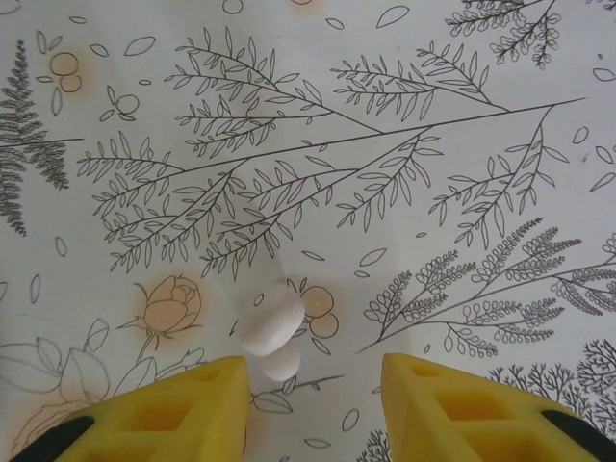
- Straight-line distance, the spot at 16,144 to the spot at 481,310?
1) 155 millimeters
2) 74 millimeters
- 1
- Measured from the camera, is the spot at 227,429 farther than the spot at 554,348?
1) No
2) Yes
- 1
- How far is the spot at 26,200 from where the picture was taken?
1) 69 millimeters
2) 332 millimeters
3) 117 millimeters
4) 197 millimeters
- 3
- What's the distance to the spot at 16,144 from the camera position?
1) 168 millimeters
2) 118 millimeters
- 2
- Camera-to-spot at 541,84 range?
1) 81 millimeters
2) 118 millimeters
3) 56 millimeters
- 2
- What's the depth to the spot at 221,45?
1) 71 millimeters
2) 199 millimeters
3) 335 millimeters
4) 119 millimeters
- 4
